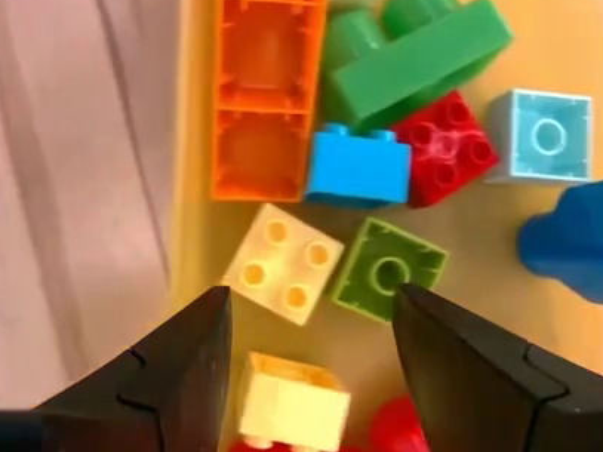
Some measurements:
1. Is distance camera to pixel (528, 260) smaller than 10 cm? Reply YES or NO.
NO
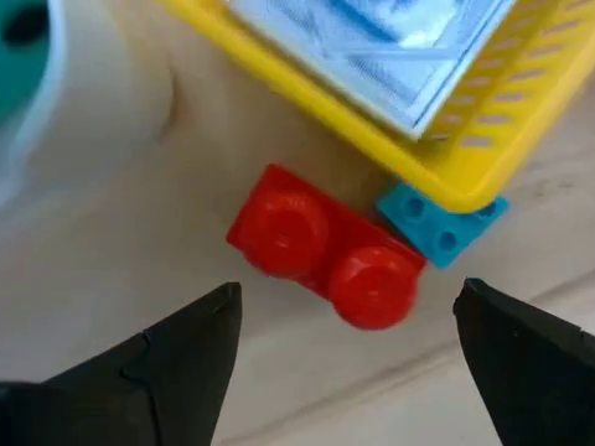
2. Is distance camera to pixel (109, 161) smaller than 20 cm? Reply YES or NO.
YES
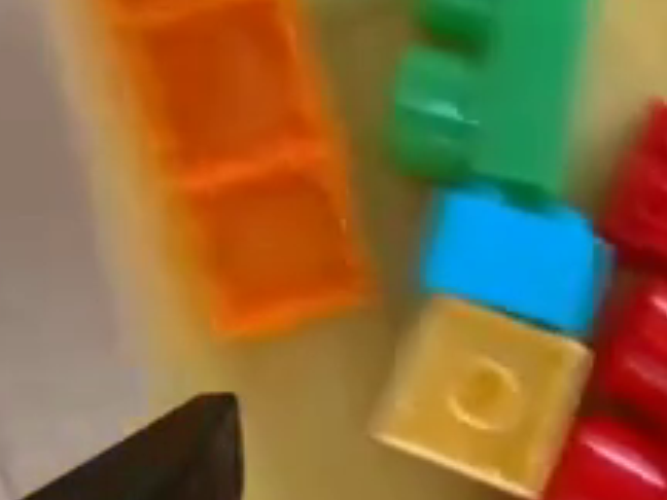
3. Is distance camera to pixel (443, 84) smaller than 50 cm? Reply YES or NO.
YES
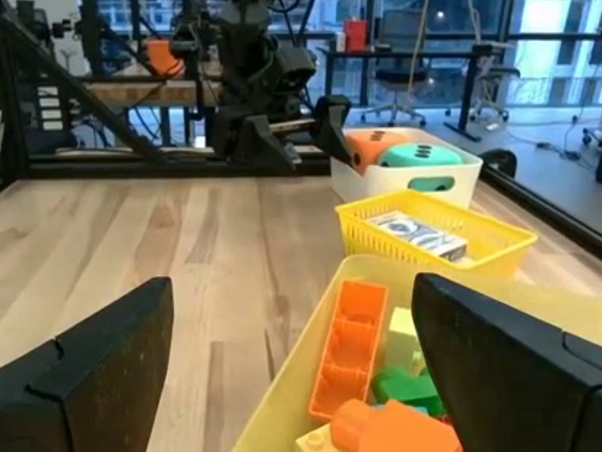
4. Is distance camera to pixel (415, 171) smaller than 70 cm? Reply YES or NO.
YES
